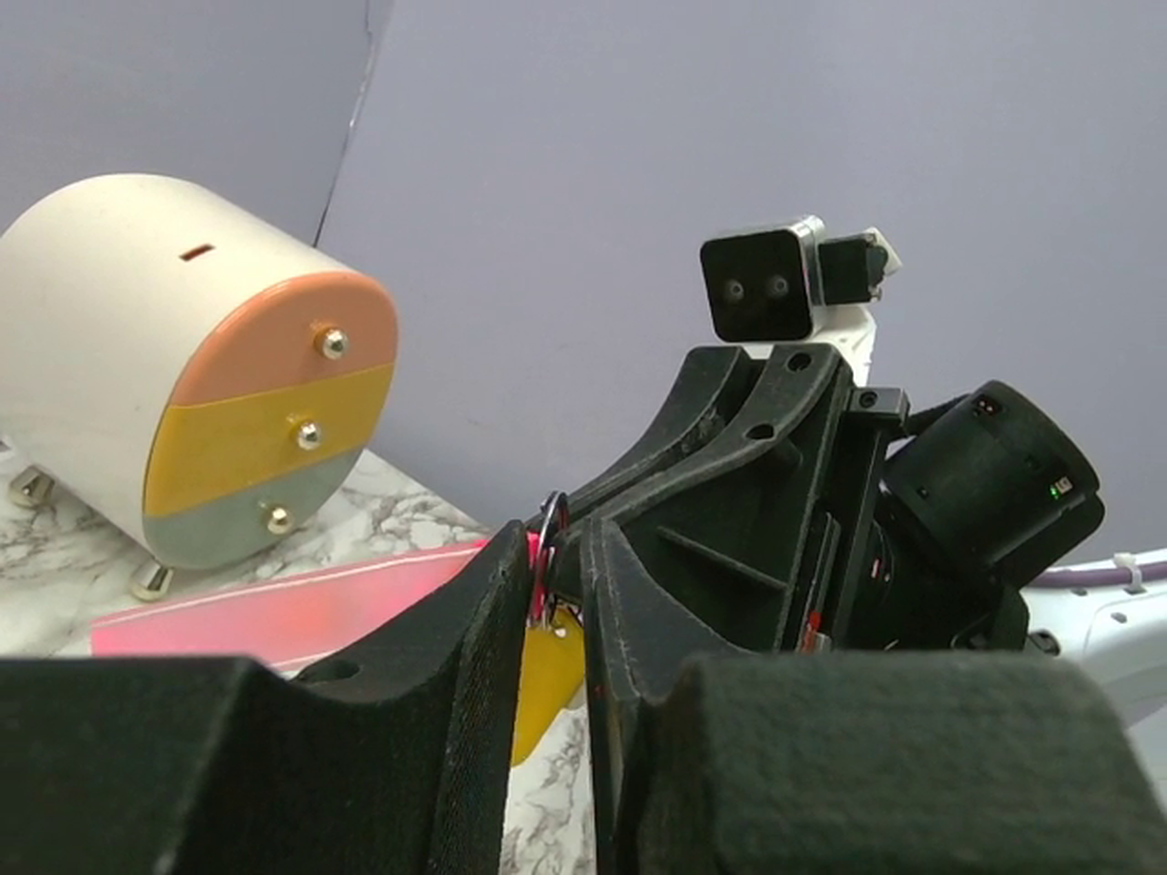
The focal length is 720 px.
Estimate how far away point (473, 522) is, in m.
0.778
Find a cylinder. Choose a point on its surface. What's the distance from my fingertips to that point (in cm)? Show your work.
Where the fingertips would meet: pixel (555, 536), depth ≈ 14.9 cm
Cylinder: pixel (196, 365), depth ≈ 40.8 cm
Forward = object depth − fingertip depth = 40.8 − 14.9 = 25.9 cm
Right of the fingertips ≈ -22.0 cm
Down from the fingertips ≈ -6.5 cm
Distance = √(forward² + right² + down²) = √(25.9² + (-22.0)² + (-6.5)²) = 34.6 cm
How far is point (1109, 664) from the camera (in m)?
0.304
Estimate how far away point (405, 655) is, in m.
0.079
